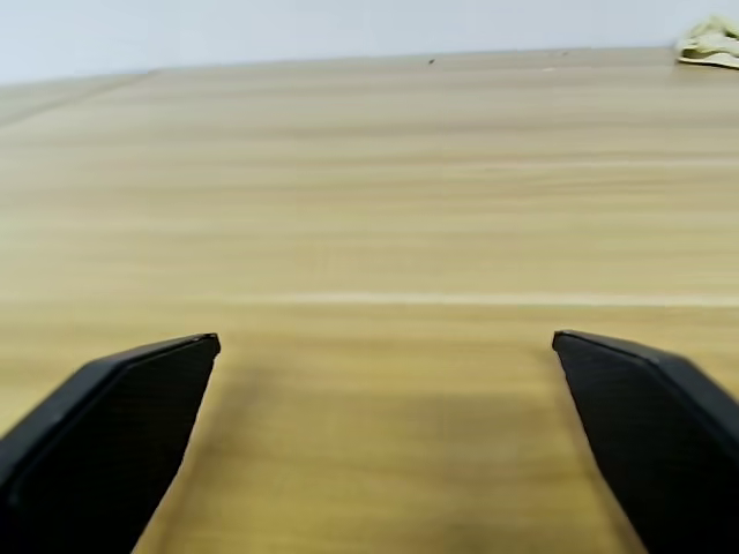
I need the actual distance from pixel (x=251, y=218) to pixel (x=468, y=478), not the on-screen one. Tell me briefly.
~0.16m
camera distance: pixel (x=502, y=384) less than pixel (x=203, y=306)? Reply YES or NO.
YES.
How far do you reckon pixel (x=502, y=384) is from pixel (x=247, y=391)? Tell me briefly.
About 0.08m, straight-line.
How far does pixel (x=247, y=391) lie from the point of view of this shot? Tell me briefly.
0.11m.
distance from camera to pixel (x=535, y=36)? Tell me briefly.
It's 0.49m away.
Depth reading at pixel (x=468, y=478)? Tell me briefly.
Close to 0.09m.
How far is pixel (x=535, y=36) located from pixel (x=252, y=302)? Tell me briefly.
Just about 0.58m.
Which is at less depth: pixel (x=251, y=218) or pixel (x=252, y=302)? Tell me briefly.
Pixel (x=252, y=302) is closer to the camera.
